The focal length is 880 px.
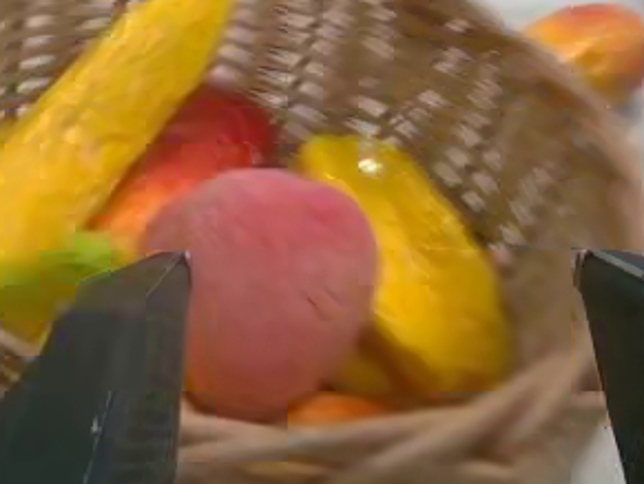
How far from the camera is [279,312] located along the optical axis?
0.667ft

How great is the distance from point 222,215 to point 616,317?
5.04 inches

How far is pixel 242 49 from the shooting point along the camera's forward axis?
0.293 meters

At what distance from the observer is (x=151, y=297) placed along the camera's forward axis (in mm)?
84

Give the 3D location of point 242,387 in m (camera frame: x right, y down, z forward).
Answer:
(-0.019, 0.034, 0.207)

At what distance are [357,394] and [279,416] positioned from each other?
2.5 cm

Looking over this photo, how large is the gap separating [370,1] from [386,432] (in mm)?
188

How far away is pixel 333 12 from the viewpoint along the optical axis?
287 millimetres

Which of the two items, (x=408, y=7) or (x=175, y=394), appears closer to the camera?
(x=175, y=394)

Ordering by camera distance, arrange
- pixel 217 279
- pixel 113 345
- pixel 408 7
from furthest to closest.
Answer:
pixel 408 7
pixel 217 279
pixel 113 345

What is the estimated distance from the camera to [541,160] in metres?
0.272

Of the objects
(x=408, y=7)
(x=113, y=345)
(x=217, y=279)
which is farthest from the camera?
(x=408, y=7)

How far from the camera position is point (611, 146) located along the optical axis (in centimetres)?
24.5

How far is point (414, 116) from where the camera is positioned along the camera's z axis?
0.304 meters

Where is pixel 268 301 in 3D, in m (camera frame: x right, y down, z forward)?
(-0.012, 0.014, 0.203)

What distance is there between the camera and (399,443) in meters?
0.132

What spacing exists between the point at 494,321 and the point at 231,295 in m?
0.086

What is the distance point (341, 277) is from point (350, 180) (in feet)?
0.256

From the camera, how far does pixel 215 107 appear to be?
0.295 meters

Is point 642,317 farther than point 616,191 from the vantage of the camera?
No

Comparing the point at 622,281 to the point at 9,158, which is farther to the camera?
the point at 9,158

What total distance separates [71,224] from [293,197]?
6.5 cm

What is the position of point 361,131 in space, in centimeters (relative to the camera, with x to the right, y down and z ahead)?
(1.4, -3.9, 31.1)
